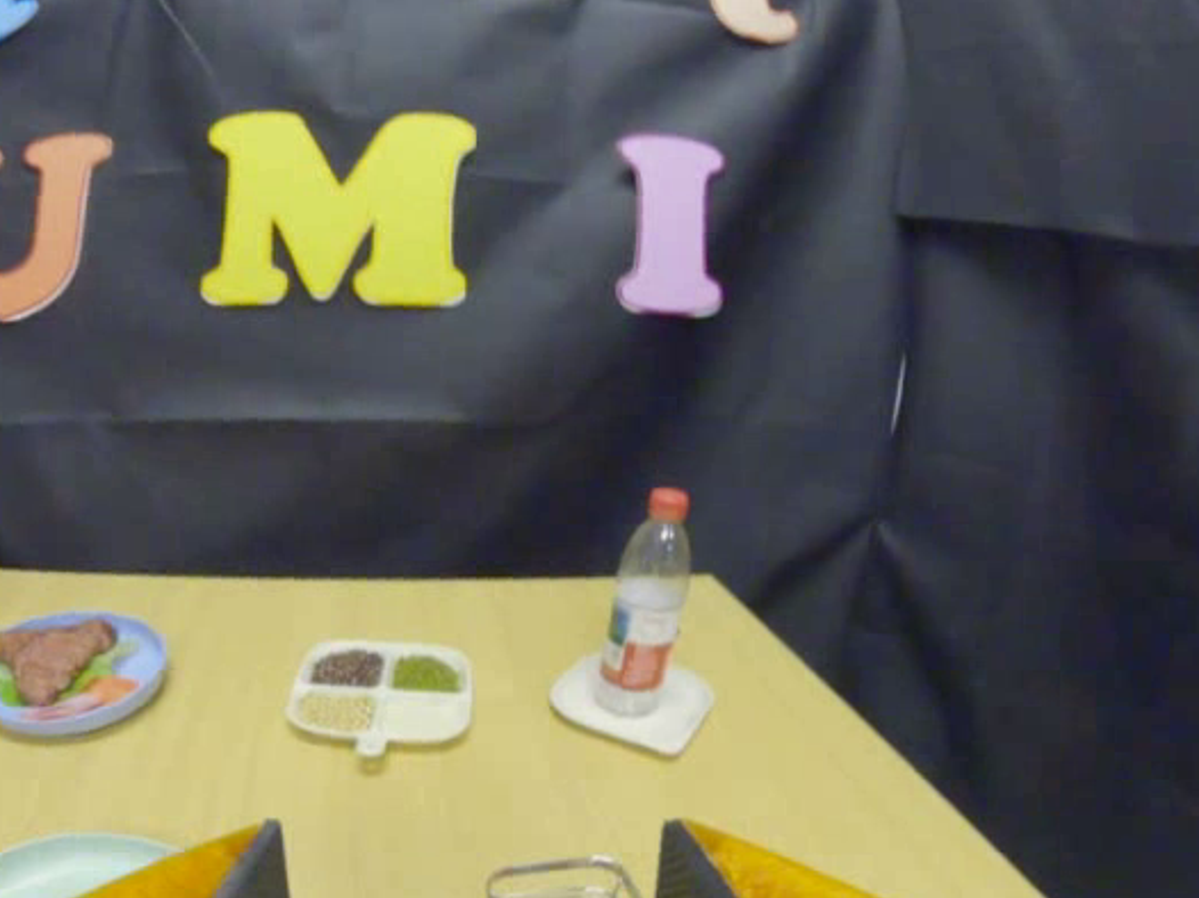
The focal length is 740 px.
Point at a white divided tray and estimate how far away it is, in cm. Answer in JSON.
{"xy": [370, 714], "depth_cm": 58.8}
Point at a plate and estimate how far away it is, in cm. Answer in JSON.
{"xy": [137, 646], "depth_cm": 64.9}
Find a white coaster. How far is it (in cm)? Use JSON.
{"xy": [673, 719], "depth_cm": 62.0}
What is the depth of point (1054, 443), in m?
0.753
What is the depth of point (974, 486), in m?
0.883
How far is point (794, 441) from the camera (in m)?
1.039
